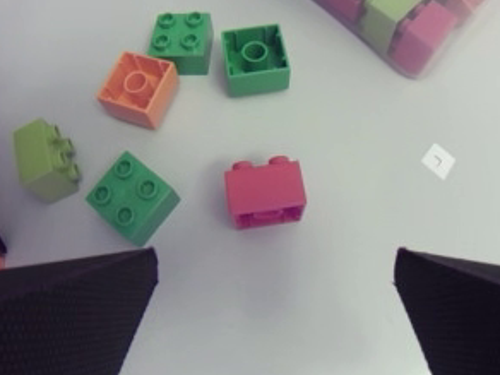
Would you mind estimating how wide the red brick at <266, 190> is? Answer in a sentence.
I'd put it at 1.3 inches.
